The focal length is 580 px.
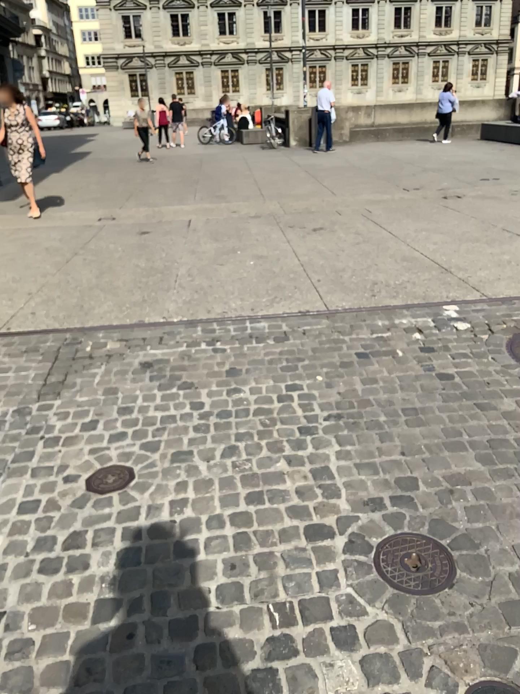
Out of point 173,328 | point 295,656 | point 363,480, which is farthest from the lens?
point 173,328

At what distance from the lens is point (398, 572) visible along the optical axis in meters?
1.86

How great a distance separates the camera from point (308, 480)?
2293mm

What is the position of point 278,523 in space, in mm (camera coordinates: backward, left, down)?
(-2082, -72, 656)

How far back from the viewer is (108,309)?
4.23 meters

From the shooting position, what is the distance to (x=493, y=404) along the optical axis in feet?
8.96

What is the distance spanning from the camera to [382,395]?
2.86 m

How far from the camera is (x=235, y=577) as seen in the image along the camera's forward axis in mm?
1870

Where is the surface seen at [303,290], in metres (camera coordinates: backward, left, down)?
(-4.41, -0.34, -0.37)

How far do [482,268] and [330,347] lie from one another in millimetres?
1850

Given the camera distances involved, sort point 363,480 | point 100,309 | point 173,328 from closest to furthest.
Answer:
1. point 363,480
2. point 173,328
3. point 100,309

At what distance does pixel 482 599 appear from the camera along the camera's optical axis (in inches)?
69.2

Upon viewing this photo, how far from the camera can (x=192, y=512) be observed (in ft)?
7.09

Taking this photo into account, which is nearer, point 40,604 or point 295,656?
point 295,656

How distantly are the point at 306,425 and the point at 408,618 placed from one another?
3.47 feet

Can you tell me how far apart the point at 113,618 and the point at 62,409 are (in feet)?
4.40

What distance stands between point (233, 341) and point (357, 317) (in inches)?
34.9

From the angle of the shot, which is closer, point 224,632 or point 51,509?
point 224,632

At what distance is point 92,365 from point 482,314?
246 cm

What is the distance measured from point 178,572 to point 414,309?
8.56 feet

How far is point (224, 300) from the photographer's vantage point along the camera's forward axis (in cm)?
432

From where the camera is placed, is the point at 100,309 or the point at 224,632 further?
the point at 100,309

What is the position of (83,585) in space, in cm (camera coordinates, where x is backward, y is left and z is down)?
(-188, 56, 79)
